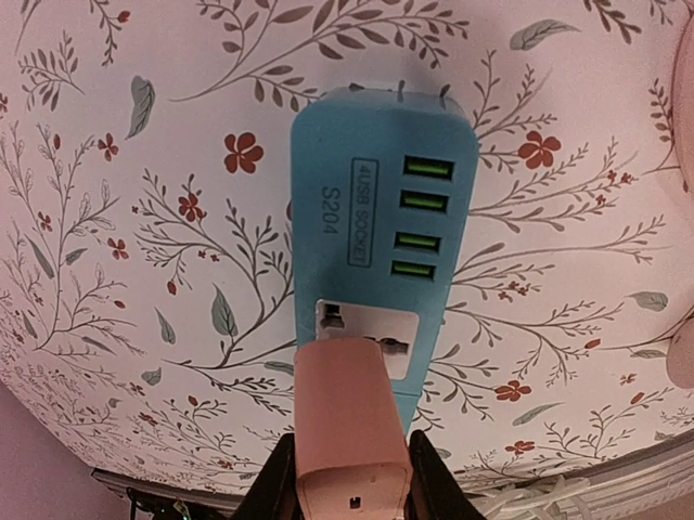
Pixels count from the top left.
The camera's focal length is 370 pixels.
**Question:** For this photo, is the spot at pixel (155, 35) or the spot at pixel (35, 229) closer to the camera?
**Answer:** the spot at pixel (155, 35)

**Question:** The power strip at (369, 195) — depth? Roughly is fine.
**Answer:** around 0.10 m

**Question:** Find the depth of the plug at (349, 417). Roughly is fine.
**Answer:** around 0.08 m

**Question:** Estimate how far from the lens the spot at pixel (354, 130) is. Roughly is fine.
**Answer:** around 0.09 m

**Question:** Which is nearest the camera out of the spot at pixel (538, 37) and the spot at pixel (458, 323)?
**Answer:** the spot at pixel (538, 37)

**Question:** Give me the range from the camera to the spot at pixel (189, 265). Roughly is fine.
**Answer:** around 0.16 m

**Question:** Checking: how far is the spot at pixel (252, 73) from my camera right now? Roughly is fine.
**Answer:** around 0.11 m

